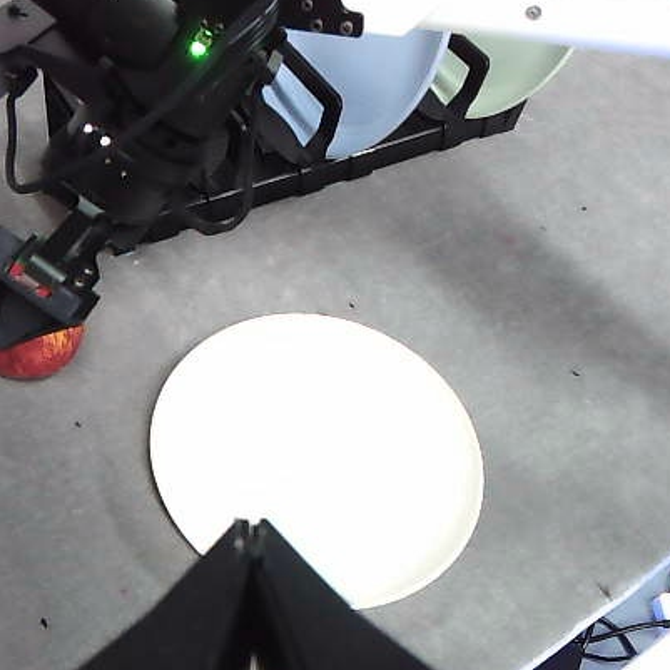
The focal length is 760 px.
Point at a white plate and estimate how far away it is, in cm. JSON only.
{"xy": [308, 423], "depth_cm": 48.6}
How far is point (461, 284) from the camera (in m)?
0.581
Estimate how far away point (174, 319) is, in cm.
52.9
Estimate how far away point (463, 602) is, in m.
0.436
